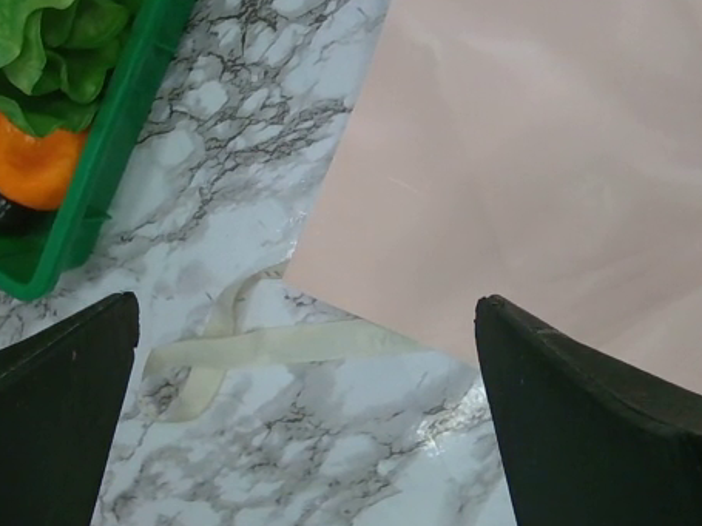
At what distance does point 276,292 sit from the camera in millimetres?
412

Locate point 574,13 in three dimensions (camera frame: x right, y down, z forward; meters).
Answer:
(0.132, -0.148, 0.353)

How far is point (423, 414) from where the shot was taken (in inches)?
15.90

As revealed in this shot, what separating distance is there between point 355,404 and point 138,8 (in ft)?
0.94

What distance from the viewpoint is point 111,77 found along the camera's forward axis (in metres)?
0.35

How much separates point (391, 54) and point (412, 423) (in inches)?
9.43

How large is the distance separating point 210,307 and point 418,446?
0.557 ft

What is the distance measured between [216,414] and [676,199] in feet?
1.08

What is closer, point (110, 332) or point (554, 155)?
point (110, 332)

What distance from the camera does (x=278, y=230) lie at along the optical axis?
0.41 metres

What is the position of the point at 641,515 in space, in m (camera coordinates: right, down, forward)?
(0.035, 0.030, 0.075)

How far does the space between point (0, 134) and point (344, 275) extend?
0.24m

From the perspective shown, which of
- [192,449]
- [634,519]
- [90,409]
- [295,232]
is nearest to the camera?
[634,519]

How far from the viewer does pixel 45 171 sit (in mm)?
372

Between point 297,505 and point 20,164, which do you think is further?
point 297,505

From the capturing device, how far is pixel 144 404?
0.44 meters

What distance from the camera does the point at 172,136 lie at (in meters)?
0.41

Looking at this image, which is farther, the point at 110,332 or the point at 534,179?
the point at 534,179

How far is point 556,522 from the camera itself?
4.03 inches

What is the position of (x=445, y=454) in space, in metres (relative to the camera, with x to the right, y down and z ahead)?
(0.061, 0.125, 0.405)

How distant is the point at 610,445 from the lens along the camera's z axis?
82mm

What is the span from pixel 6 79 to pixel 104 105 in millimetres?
59

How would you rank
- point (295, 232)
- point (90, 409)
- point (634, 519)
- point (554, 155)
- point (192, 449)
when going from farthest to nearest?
point (192, 449) > point (295, 232) > point (554, 155) > point (90, 409) > point (634, 519)
